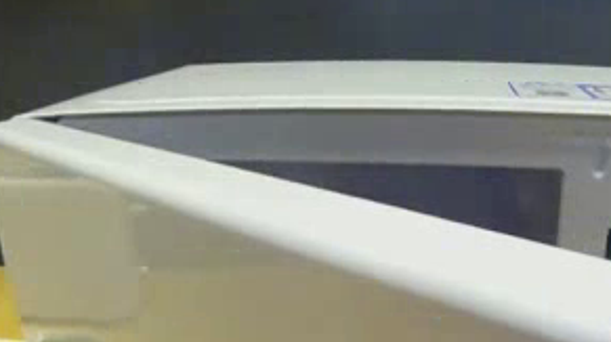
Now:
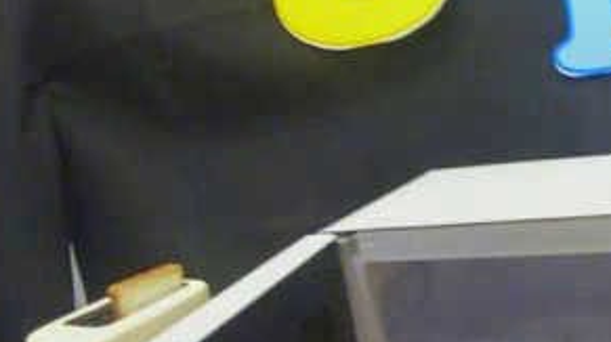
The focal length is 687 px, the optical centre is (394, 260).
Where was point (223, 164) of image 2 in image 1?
out of view
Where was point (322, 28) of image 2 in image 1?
out of view
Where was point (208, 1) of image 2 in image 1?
out of view
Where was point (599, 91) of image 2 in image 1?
out of view
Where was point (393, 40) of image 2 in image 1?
out of view
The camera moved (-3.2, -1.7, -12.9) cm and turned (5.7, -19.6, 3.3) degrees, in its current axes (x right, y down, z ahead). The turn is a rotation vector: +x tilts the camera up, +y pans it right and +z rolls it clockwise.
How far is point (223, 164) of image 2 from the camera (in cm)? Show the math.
In image 1: out of view, so can't triangulate
Depth by eye ~ 98.7 cm
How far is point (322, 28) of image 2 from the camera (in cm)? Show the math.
In image 1: out of view, so can't triangulate
Depth by eye ~ 90.4 cm
